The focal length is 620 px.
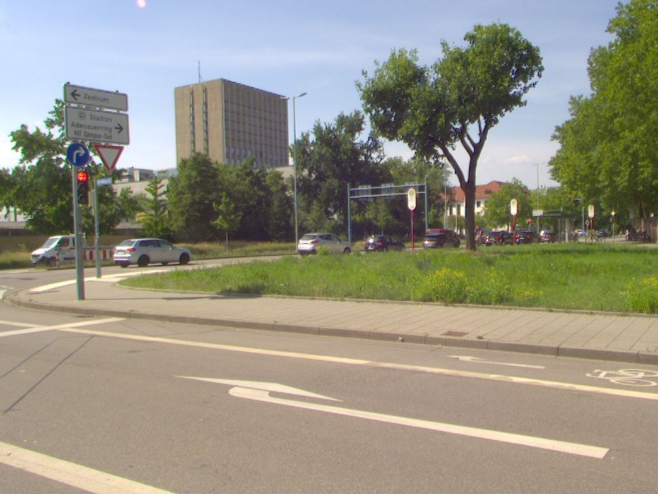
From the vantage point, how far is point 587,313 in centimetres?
1071

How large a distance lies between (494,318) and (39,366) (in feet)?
23.3

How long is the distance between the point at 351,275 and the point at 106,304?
671cm

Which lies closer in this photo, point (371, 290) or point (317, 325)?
point (317, 325)

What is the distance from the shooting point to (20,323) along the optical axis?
41.4ft

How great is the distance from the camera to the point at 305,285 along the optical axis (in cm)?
1623

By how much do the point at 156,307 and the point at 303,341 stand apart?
207 inches

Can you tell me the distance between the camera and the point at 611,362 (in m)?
7.73

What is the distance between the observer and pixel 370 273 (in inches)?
685

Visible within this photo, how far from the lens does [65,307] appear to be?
14932 millimetres

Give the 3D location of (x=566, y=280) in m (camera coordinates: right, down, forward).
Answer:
(5.54, 0.75, 14.18)

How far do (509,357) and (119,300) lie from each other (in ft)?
34.7

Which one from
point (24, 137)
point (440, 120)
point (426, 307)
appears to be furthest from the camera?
point (24, 137)

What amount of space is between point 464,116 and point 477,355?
22.0m

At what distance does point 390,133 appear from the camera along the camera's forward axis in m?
29.3

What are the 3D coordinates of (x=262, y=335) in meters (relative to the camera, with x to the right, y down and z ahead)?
(-1.10, 1.43, 10.49)

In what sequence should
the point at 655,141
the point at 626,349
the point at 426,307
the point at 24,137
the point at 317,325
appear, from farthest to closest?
1. the point at 24,137
2. the point at 655,141
3. the point at 426,307
4. the point at 317,325
5. the point at 626,349

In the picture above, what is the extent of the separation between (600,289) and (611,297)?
1.32m

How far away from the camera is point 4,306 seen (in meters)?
15.8

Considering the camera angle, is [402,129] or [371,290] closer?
[371,290]

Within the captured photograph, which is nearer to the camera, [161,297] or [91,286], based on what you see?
[161,297]

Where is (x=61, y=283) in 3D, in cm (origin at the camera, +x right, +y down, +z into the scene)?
(-906, 119, 2157)

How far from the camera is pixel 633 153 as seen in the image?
40148mm
